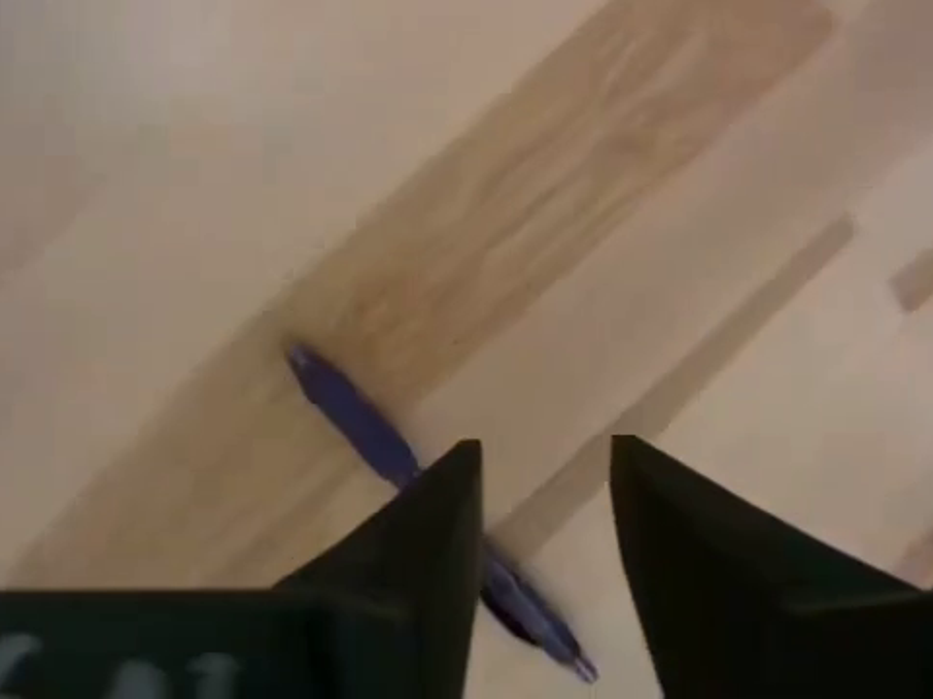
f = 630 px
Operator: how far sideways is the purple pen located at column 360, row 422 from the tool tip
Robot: left: 4.3 cm
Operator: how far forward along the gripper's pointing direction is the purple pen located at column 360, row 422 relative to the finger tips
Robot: about 5.1 cm
